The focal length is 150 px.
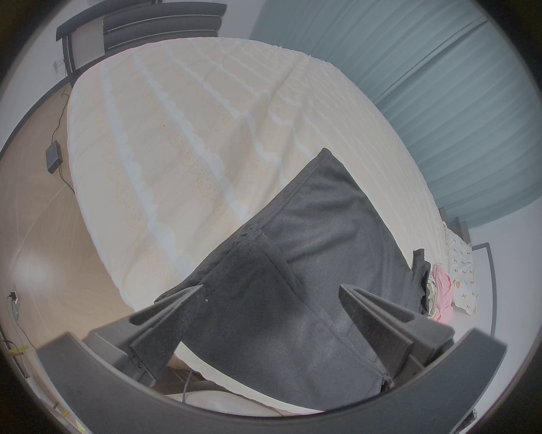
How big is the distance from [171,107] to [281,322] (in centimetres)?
29.2

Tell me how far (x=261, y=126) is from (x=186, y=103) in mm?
115

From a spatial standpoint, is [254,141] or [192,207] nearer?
[192,207]

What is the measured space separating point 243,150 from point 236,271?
0.443 ft

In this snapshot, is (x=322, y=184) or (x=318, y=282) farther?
(x=322, y=184)

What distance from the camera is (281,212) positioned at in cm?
16.5

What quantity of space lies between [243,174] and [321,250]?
0.131 m

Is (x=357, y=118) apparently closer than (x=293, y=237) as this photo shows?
No

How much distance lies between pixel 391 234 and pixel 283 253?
0.952ft

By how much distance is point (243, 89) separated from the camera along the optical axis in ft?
0.706

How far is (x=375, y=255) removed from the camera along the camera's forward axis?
0.221 meters

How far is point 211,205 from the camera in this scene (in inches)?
5.34

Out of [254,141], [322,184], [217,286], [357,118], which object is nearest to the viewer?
[217,286]

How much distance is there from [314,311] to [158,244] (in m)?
0.169

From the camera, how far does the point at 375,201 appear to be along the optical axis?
275 mm

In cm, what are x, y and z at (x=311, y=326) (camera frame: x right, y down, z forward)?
(4.5, 11.8, 13.4)

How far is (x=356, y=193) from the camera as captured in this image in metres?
0.233

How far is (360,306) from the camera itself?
64 millimetres

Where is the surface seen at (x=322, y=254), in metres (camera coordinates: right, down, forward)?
(0.063, 0.046, 0.171)

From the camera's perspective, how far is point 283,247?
0.150 m

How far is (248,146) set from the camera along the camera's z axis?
0.574ft

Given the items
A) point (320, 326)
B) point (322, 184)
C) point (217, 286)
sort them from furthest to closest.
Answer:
point (322, 184)
point (320, 326)
point (217, 286)

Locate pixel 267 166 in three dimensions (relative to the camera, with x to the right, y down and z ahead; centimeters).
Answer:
(-0.4, -6.4, 18.0)
